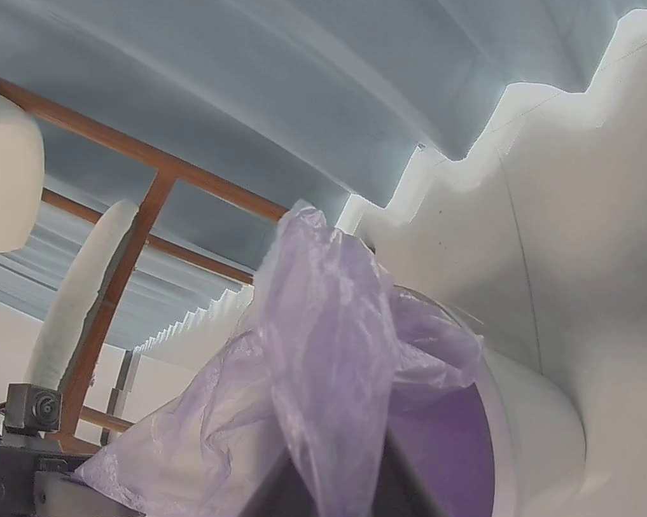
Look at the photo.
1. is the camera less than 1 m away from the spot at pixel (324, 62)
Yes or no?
yes
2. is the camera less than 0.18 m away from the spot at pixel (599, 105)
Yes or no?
no
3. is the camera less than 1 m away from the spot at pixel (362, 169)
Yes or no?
yes
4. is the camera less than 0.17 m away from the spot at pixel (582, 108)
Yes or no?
no
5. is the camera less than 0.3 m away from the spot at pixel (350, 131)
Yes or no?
no
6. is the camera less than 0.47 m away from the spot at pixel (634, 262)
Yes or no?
yes
